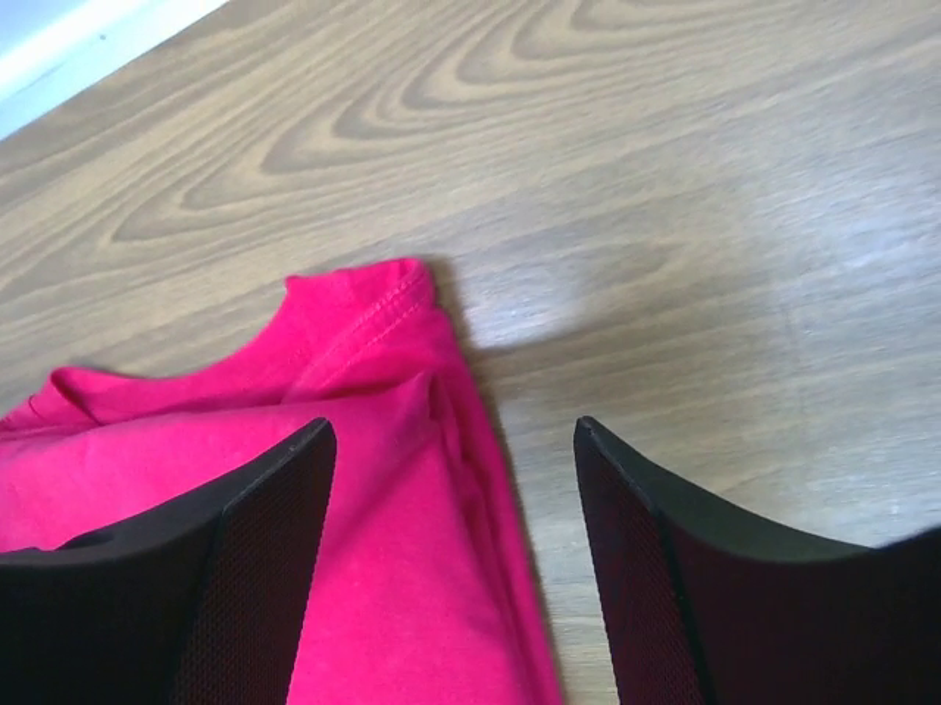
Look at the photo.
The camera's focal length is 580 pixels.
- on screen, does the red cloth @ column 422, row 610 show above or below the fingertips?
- In the shot, the red cloth @ column 422, row 610 is below the fingertips.
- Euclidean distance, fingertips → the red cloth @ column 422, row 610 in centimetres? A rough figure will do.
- I estimate 9 cm.
